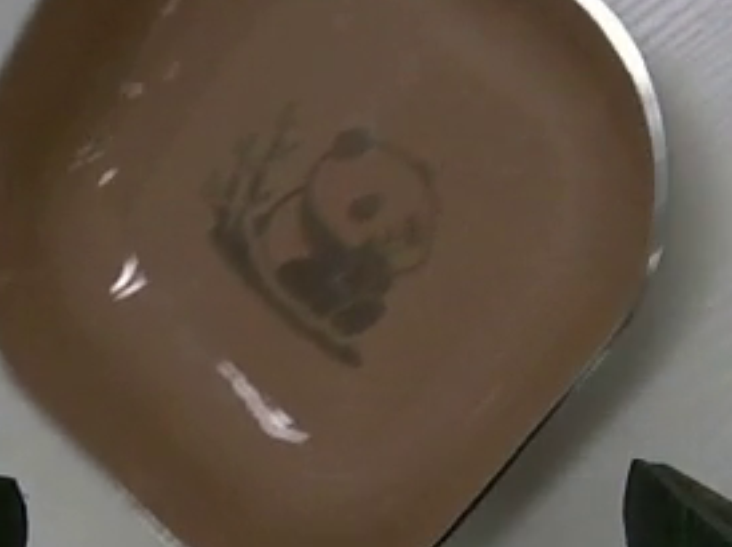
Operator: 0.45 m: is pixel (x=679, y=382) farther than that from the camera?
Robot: No.
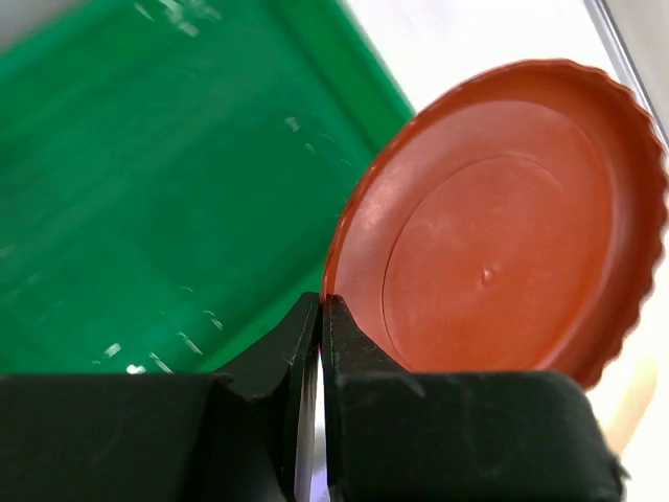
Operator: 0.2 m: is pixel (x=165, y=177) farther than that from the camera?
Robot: Yes.
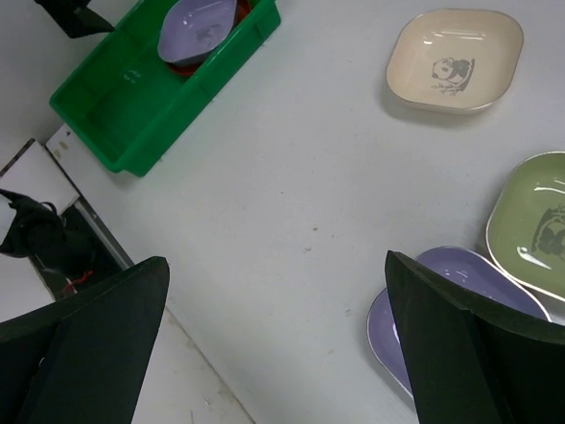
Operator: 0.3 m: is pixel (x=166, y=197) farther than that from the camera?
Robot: Yes.
